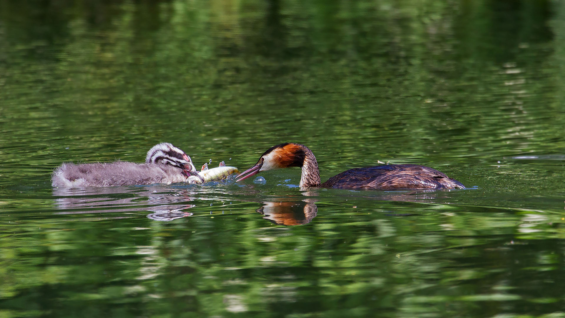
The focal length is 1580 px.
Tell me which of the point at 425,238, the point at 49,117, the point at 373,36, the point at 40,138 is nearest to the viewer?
the point at 425,238

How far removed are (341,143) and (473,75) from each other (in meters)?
17.1

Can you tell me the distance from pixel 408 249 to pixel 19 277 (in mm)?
3351

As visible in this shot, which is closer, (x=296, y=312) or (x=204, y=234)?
(x=296, y=312)

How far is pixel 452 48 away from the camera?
54437mm

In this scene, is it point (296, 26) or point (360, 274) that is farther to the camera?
point (296, 26)

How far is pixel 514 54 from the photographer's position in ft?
164

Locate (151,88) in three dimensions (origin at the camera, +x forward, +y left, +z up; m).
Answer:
(39.06, 3.24, 1.74)

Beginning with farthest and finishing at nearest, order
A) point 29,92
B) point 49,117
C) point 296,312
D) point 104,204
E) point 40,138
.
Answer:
point 29,92 → point 49,117 → point 40,138 → point 104,204 → point 296,312

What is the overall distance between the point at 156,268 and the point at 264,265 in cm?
87

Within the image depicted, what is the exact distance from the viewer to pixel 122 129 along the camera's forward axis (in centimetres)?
2872

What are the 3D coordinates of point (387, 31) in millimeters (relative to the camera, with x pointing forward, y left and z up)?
(66062, -4402, 5351)

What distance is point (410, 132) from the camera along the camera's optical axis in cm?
2694

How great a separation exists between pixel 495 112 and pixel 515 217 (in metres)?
15.4

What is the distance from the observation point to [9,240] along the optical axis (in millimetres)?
14578

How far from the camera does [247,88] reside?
38750 millimetres

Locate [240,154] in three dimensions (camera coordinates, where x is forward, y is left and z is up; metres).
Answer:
(23.84, 0.63, 0.06)

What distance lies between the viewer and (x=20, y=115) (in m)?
31.6

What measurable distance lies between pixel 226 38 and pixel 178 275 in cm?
4905

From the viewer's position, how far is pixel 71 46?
56.9 metres

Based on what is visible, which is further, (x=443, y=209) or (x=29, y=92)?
(x=29, y=92)

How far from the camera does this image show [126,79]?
42.3 m

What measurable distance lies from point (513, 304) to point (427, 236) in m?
3.64
